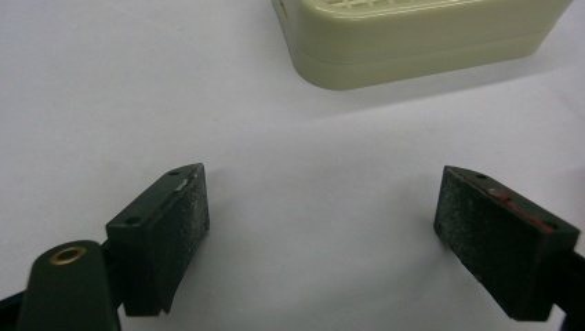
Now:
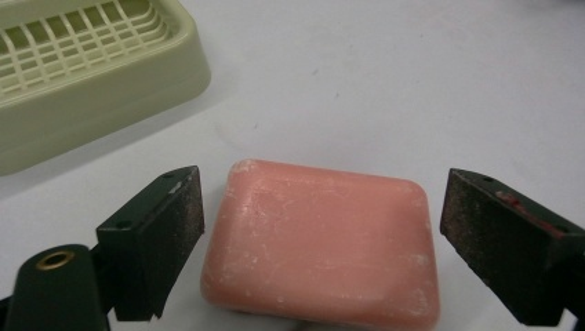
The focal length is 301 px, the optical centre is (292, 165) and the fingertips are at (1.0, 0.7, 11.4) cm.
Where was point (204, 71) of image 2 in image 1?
[548, 29]
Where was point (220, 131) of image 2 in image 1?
[567, 102]
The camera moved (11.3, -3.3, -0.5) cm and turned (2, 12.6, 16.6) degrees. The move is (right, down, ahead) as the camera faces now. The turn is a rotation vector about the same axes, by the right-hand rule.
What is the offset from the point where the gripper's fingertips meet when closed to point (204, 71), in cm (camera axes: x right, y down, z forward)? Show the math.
Match in image 1: (548, 29)
Lens distortion: small
Without the rotation = (548, 29) rotated by (-2, -12.6, -16.6) degrees = (410, 9)
Disparity in x = 410 - 204 = 206 px
Pixels from centre = 410 - 292 = 118 px
Depth = (focal length * move right - pixels from centre * move ahead) / disparity = (301 * 11.3 - 118 * (-0.5)) / 206 = (3401.3 - (-59)) / 206 = 3460.3 / 206 = 16.8 cm
Right of the camera = (x - centre x) * depth / focal length = (204 - 292) * 16.8 / 301 = -4.9 cm
Down from the camera = (y - centre y) * depth / focal length = (71 - 165) * 16.8 / 301 = -5.2 cm
Offset = (right, down, depth) - fingertips = (-4.9, -5.2, 16.8) - (1.0, 0.7, 11.4) = (-5.9, -5.9, 5.4) cm
Between the fingers? no
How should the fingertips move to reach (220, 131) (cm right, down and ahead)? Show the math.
Match in image 1: (567, 102)
Lens distortion: small
Without the rotation = (567, 102) rotated by (-2, -12.6, -16.6) degrees = (441, 65)
Disparity in x = 441 - 220 = 221 px
Pixels from centre = 441 - 292 = 149 px
Depth = (focal length * move right - pixels from centre * move ahead) / disparity = (301 * 11.3 - 149 * (-0.5)) / 221 = (3401.3 - (-74.5)) / 221 = 3475.8 / 221 = 15.7 cm
Right of the camera = (x - centre x) * depth / focal length = (220 - 292) * 15.7 / 301 = -3.8 cm
Down from the camera = (y - centre y) * depth / focal length = (131 - 165) * 15.7 / 301 = -1.8 cm
Offset = (right, down, depth) - fingertips = (-3.8, -1.8, 15.7) - (1.0, 0.7, 11.4) = (-4.8, -2.5, 4.3) cm
Between the fingers? no
